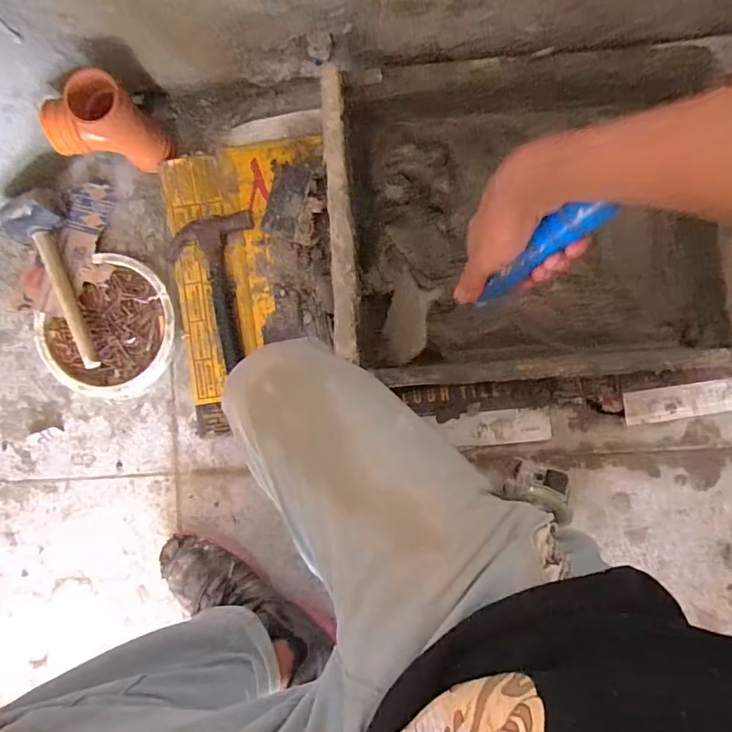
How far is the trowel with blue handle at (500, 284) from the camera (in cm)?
44.7
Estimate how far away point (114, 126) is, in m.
0.586
